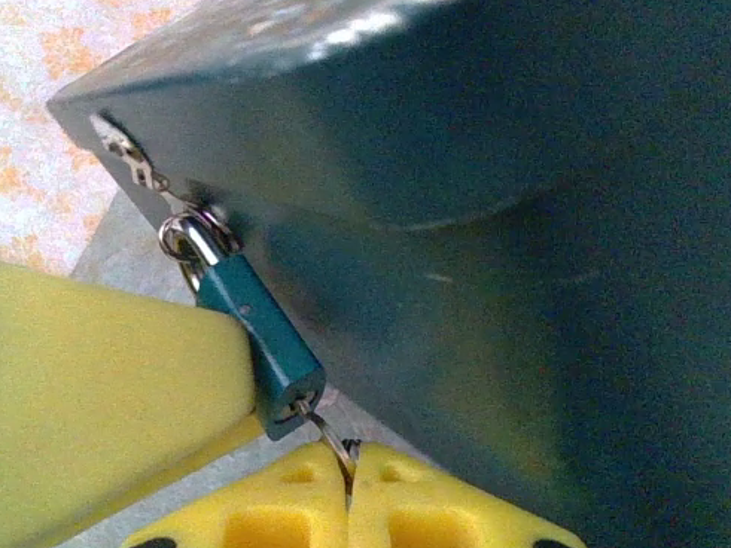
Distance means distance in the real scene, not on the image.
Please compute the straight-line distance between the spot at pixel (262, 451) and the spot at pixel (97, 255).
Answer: 36.5 cm.
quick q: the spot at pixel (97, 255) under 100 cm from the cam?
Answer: Yes.
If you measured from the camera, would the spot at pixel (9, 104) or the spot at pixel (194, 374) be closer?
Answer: The spot at pixel (194, 374).
